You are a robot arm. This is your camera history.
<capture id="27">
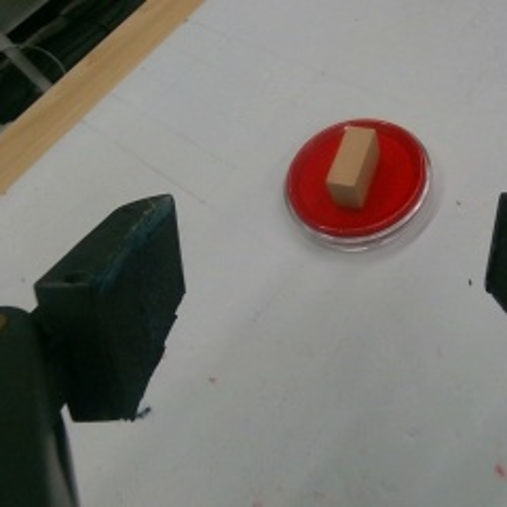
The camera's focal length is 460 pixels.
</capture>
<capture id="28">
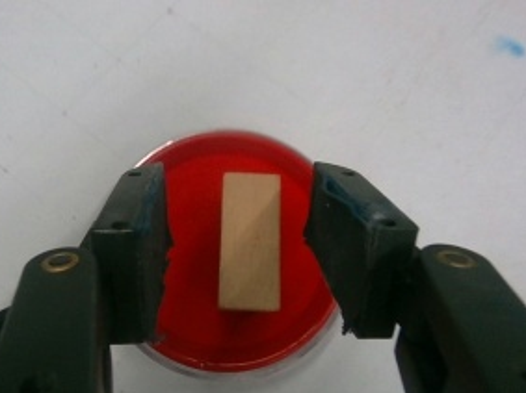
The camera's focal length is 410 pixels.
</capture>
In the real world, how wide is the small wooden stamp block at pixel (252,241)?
Roughly 1.5 centimetres.
